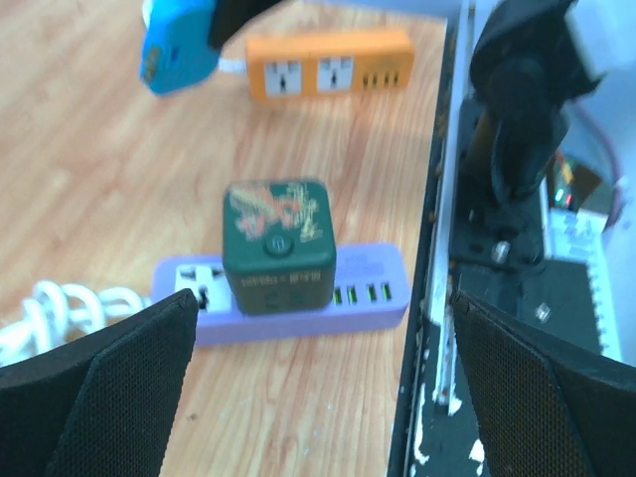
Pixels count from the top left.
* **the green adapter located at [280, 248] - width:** 5.5 cm
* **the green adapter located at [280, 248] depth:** 20.8 cm
